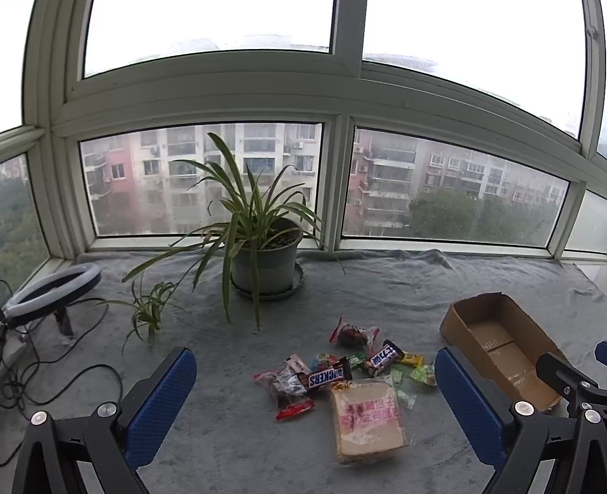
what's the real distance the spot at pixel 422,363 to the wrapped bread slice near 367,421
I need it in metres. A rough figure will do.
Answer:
0.16 metres
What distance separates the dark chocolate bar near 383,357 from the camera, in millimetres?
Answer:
396 millimetres
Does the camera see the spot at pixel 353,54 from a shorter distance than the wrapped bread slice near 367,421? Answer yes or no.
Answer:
No
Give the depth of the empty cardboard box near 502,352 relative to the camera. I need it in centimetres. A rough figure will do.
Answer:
41 centimetres
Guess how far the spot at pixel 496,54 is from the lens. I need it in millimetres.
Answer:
492 millimetres
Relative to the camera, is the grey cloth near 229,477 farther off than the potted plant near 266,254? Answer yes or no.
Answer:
No
